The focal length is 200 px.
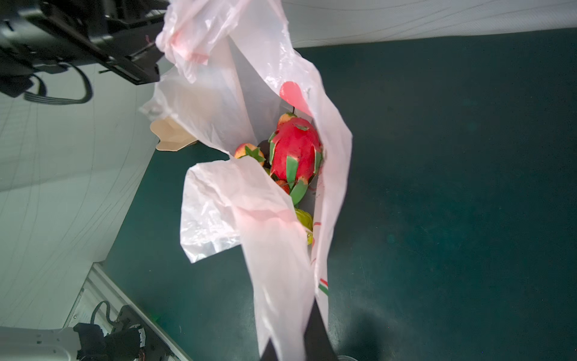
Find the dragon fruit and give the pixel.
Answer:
[295, 153]

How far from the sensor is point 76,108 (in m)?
0.542

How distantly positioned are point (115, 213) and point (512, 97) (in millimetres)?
1026

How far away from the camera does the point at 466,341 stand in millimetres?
266

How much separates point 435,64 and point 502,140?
178 mm

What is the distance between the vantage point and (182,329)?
44.8 centimetres

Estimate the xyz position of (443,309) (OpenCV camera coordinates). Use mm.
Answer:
(210, 172, 284)

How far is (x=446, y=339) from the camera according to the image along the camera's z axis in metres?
0.274

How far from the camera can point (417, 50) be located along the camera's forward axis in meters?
0.417

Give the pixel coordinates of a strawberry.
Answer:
[249,153]

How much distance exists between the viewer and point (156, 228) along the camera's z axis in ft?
1.900

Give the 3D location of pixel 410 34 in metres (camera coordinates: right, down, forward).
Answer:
(0.244, -0.285, 0.427)

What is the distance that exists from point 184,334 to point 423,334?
0.466m

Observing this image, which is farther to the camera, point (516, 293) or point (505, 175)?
point (505, 175)

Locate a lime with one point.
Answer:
(304, 219)

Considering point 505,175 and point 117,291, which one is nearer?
point 505,175

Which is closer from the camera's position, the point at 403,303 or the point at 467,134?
the point at 403,303

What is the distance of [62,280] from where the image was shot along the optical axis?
595 mm

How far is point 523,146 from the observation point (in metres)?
0.302

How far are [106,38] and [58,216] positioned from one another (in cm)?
66.4
